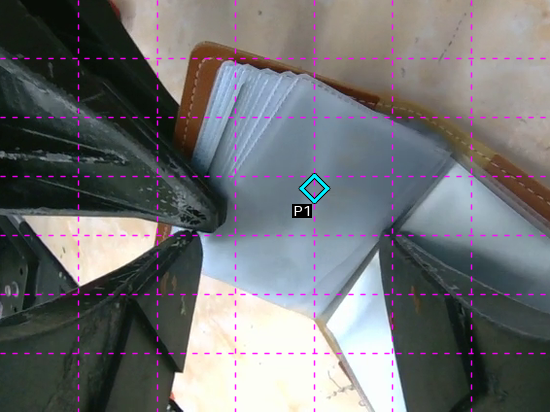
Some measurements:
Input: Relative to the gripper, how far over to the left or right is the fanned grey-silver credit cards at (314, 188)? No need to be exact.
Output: 9 mm right
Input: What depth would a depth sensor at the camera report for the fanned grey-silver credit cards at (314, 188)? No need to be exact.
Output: 136 mm
